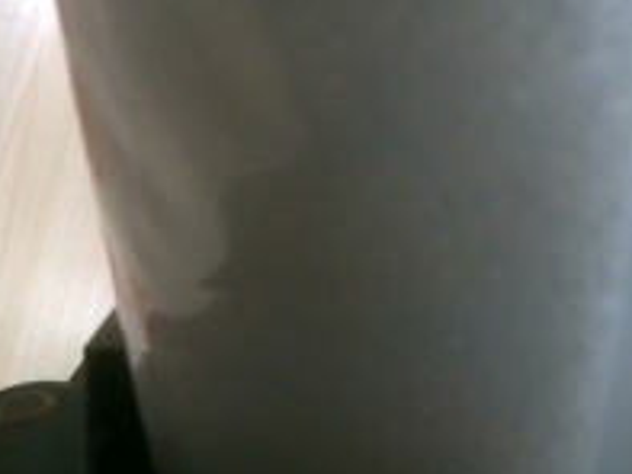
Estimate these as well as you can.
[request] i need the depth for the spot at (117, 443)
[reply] 7.9 centimetres
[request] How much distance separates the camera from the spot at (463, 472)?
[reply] 6.2 centimetres
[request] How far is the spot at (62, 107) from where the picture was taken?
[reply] 30.7 centimetres
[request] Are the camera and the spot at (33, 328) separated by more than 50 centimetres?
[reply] nope
